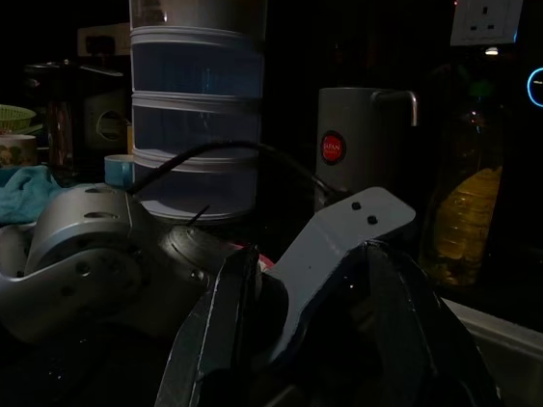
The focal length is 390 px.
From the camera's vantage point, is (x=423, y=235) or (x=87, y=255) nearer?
(x=87, y=255)

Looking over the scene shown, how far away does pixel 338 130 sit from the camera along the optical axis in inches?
20.90

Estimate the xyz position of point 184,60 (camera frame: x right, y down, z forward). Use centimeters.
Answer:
(-14.2, -23.5, 63.4)

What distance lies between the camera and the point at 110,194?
0.705 ft

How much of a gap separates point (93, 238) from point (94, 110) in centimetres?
76.9

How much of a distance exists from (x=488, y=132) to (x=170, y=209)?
0.506 m

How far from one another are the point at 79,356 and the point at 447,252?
0.447 metres

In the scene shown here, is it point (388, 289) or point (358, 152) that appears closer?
point (388, 289)

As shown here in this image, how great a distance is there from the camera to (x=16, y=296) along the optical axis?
0.185 meters

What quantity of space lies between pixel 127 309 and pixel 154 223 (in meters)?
0.047

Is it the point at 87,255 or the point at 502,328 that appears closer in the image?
the point at 87,255

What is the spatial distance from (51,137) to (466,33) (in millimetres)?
822

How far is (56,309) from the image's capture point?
19.0 centimetres

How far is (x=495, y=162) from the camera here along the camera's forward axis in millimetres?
468

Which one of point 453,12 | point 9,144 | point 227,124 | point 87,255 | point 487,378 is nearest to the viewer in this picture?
point 487,378

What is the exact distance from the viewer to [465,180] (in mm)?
499

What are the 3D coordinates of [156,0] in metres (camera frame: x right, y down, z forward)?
(-0.186, -0.329, 0.625)

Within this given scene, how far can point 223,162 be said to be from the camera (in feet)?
2.167

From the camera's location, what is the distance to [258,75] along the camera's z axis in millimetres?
676

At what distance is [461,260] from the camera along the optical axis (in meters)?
0.508

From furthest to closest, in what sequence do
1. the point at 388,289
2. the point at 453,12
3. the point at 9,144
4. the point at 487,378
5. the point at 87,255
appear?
the point at 9,144 → the point at 453,12 → the point at 87,255 → the point at 388,289 → the point at 487,378

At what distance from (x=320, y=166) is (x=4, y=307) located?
1.442 feet

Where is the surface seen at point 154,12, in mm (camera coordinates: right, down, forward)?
(-190, -312, 630)
